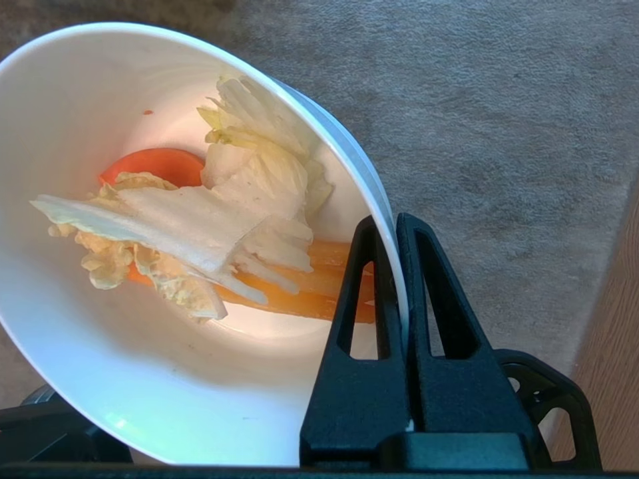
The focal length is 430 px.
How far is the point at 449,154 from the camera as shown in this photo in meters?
0.688

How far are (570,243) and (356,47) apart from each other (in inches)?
18.92

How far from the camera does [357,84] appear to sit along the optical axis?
0.690 metres

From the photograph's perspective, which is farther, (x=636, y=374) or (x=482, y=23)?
(x=636, y=374)

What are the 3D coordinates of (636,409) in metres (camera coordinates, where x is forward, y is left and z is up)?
(0.738, -0.593, -0.320)

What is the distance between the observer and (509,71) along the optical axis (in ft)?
2.075

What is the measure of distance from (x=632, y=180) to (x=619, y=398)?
1.348ft

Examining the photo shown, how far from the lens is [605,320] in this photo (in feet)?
2.320

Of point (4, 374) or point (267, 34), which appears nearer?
point (267, 34)

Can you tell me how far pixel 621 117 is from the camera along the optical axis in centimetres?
61.3

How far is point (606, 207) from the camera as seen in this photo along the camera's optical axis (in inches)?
25.80

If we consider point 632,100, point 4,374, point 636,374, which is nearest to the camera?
point 632,100

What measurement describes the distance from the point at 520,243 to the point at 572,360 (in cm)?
24.9

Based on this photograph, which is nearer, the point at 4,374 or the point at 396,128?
the point at 396,128

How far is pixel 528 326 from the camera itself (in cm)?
74.1

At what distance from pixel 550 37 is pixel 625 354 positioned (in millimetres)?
562

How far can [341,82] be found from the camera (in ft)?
2.280

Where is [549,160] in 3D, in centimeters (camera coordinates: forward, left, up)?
(65.6, -37.2, 12.8)

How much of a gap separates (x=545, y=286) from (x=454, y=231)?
188mm

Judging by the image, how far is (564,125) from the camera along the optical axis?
0.636m

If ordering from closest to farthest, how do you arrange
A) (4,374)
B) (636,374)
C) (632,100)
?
(632,100)
(636,374)
(4,374)

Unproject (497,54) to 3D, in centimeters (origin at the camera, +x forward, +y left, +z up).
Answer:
(62.9, -27.3, 28.5)

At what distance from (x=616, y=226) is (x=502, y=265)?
19.3 cm
